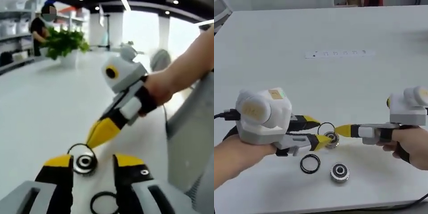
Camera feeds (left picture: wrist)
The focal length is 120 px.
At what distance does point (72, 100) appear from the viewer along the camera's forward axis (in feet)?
1.240

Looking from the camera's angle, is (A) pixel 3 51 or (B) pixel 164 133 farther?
(A) pixel 3 51

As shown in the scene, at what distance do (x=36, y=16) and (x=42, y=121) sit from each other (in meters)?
2.661

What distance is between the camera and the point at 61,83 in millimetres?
501

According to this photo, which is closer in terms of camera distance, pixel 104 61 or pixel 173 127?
pixel 173 127

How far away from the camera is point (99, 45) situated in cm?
185.1

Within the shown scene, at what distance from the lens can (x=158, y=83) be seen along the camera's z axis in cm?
20.8

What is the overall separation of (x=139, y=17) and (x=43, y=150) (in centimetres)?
541.7

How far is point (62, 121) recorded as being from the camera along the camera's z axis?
281 millimetres

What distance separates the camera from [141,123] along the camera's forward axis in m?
0.293

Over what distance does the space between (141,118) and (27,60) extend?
2.445 metres

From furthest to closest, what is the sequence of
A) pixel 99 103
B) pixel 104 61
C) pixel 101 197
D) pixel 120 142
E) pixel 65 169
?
1. pixel 104 61
2. pixel 99 103
3. pixel 120 142
4. pixel 101 197
5. pixel 65 169

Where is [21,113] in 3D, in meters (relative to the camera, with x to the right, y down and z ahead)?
(-0.262, 0.024, 0.287)

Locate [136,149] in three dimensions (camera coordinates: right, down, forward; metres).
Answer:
(0.063, 0.087, 0.224)

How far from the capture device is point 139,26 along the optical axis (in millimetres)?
3899

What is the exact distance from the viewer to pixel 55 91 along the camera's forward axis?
0.429 meters

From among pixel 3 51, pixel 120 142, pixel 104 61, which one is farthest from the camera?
pixel 3 51

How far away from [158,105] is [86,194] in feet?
0.702

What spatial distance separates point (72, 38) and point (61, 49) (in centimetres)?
10.7

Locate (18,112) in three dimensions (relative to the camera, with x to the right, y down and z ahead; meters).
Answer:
(-0.277, 0.023, 0.287)

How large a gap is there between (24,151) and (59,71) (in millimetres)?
621

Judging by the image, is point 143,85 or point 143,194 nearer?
point 143,194

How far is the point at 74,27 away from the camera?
10.251 feet
